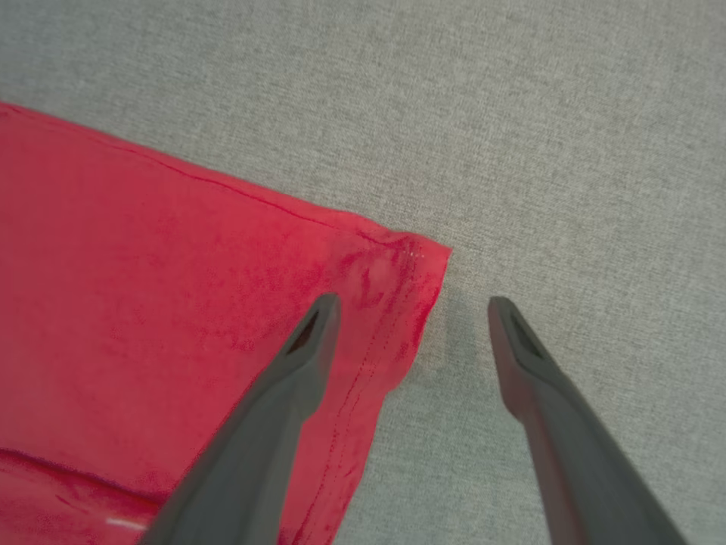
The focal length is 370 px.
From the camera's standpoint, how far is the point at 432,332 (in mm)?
159

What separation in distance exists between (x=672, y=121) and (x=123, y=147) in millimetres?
241

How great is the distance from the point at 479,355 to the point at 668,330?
3.44 inches

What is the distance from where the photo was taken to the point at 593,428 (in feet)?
0.209

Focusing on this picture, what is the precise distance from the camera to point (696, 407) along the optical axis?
0.155m

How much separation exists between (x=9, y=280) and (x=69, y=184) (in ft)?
0.165

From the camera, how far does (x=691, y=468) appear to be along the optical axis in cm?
15.7

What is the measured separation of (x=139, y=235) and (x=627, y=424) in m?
0.229

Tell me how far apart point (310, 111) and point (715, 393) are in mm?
224

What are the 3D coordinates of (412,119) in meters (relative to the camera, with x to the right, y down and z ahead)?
(0.021, -0.065, 0.158)

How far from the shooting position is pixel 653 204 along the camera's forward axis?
15.3 cm

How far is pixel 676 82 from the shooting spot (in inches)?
6.04

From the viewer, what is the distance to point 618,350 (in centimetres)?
15.5

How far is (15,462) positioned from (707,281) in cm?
32.1

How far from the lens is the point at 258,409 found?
71 millimetres

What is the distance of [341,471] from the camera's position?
0.166 meters

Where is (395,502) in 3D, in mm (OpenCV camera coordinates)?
(15, 103, 165)

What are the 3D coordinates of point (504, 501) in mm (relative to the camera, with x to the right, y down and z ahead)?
(64, 104, 162)
